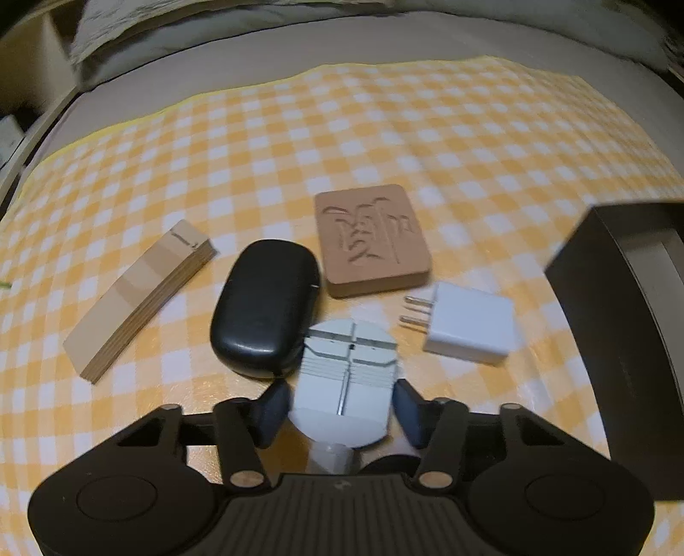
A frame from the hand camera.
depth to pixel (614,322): 124 millimetres.
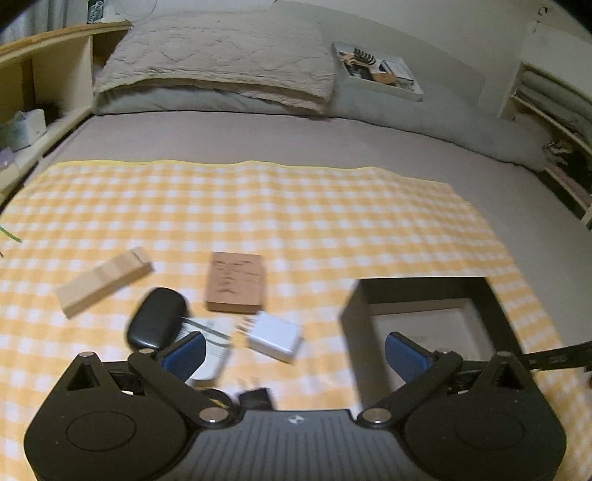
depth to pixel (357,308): 262 millimetres.
